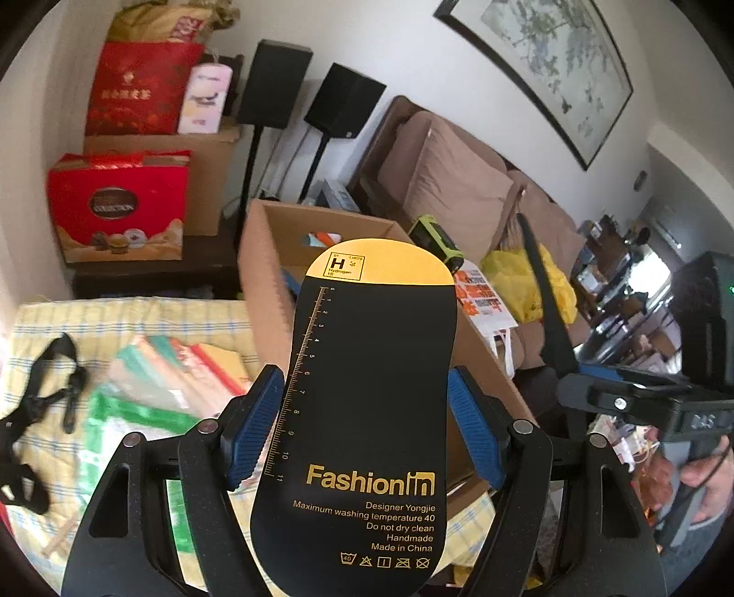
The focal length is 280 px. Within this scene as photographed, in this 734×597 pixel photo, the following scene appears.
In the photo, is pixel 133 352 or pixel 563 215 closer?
pixel 133 352

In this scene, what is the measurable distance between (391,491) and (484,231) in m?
1.16

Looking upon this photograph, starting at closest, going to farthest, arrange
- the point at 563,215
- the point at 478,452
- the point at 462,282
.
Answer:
the point at 478,452 < the point at 462,282 < the point at 563,215

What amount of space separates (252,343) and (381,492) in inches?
10.75

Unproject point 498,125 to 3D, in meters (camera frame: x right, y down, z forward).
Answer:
(0.647, -0.826, 1.081)

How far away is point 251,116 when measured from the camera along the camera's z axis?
56.0cm

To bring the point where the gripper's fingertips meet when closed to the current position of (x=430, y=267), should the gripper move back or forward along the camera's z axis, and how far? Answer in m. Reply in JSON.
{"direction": "forward", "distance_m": 0.041}

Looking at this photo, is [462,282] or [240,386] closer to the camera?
[240,386]

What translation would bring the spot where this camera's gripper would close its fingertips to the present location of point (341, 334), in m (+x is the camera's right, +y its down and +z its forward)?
(-0.011, -0.017, 0.004)

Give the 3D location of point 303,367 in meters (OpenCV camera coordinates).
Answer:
(-0.028, 0.032, 0.122)

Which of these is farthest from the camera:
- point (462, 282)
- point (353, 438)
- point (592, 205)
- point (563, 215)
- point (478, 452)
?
point (592, 205)

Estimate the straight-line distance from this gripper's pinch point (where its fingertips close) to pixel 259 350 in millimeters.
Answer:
207

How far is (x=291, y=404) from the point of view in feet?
0.36

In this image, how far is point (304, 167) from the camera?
97.9 centimetres

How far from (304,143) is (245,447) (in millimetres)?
1044

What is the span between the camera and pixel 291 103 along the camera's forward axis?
56.5 centimetres

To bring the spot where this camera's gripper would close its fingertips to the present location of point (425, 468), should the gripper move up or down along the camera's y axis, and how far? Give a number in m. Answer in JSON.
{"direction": "down", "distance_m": 0.030}

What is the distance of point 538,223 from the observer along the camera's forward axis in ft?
4.30

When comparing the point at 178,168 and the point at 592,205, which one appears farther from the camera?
the point at 592,205

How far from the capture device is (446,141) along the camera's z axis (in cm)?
84.0

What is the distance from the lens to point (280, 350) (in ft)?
0.78

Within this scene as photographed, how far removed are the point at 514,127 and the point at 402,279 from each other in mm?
1472

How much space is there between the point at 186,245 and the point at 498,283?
107.9 cm

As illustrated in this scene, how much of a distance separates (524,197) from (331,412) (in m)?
1.46

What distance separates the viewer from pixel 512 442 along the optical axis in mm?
69

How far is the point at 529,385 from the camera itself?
1.45 m

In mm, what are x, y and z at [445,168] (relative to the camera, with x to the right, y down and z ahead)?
(274, -435, 870)
